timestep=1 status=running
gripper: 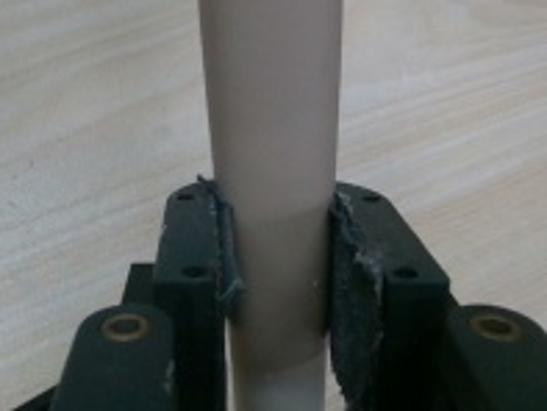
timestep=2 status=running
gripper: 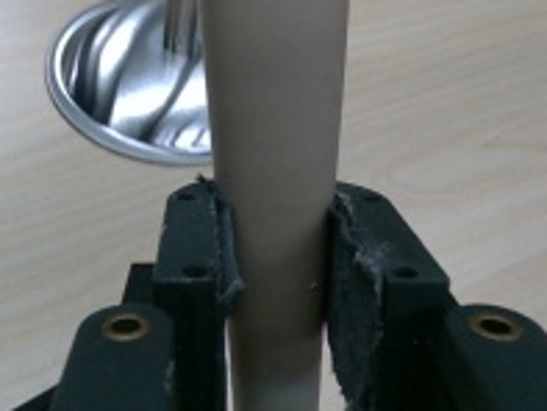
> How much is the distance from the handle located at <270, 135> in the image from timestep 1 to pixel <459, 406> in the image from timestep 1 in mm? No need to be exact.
Around 42 millimeters
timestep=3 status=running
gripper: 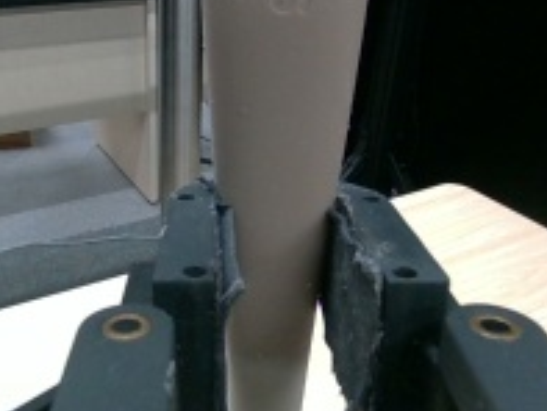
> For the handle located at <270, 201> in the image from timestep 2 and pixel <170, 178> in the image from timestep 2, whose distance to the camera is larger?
Pixel <170, 178> in the image from timestep 2
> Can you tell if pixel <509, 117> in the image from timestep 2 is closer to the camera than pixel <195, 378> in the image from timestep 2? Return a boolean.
False
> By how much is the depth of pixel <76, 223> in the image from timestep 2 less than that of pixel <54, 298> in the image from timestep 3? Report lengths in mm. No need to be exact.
235 millimeters
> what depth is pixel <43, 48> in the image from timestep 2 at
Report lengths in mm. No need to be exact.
Around 347 millimeters
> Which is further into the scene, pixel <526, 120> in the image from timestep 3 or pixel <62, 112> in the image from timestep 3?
Pixel <62, 112> in the image from timestep 3
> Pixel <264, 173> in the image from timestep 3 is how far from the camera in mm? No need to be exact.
Around 90 millimeters
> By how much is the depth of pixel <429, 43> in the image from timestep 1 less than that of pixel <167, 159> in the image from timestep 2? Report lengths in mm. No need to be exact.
89 millimeters
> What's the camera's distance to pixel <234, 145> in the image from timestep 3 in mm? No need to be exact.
Around 88 millimeters
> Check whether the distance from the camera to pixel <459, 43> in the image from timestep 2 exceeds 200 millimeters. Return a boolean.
True
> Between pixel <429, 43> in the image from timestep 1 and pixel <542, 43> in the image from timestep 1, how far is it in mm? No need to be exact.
Around 50 millimeters
